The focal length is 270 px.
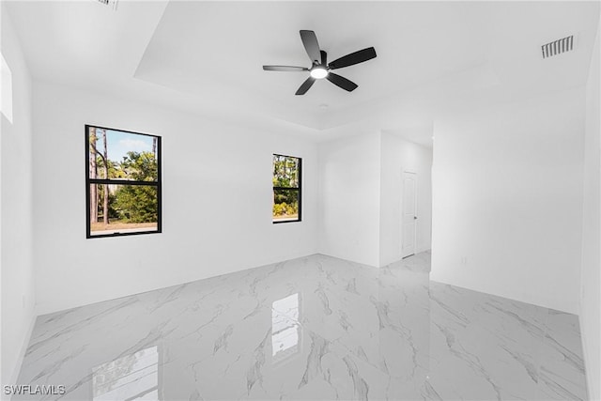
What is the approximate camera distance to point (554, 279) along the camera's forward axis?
331 centimetres

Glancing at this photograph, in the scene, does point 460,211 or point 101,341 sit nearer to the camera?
point 101,341

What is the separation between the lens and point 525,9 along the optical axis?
6.13 feet

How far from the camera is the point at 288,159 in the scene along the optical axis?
5.76m

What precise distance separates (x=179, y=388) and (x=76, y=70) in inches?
126

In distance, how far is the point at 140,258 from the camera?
12.3 ft

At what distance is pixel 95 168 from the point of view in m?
3.47

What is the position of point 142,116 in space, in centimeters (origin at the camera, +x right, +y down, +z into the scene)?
(-221, -116, 377)

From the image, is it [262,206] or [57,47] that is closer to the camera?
[57,47]

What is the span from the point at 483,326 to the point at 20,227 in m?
4.50

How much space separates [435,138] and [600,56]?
2424 millimetres

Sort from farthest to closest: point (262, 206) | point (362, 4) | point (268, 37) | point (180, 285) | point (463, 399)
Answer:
point (262, 206), point (180, 285), point (268, 37), point (362, 4), point (463, 399)

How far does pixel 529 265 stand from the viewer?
3.49 metres

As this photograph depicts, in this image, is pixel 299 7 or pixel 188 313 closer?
pixel 299 7

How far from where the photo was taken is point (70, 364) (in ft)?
7.04

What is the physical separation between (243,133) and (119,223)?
2.41 meters

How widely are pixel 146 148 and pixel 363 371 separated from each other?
151 inches

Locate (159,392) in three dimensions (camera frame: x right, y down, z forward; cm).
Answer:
(-97, 132, 186)

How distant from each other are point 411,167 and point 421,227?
1.48m

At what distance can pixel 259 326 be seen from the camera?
9.14 feet

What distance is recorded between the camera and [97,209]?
11.4 ft

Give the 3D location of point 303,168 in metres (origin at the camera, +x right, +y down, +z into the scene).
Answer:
(0.07, -0.71, 5.99)

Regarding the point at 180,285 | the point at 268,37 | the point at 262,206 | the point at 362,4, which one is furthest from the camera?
the point at 262,206
